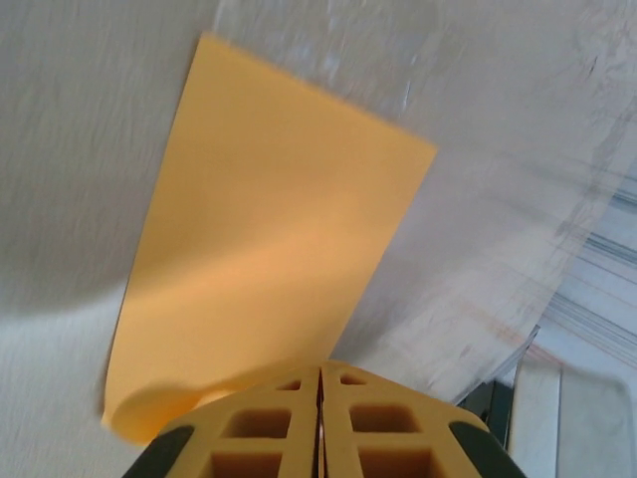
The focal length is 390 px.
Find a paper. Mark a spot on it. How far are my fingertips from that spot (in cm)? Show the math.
Where the fingertips would meet: pixel (317, 378), depth: about 9.4 cm
Paper: pixel (286, 188), depth: about 11.2 cm
Forward = object depth - fingertip depth = 11.2 - 9.4 = 1.8 cm
Right of the fingertips: about -0.9 cm
Down from the fingertips: about -4.8 cm
Distance = sqrt(forward^2 + right^2 + down^2) = sqrt(1.8^2 + (-0.9)^2 + (-4.8)^2) = 5.2 cm
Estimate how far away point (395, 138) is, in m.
0.135
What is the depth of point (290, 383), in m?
0.080
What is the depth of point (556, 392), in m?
0.089
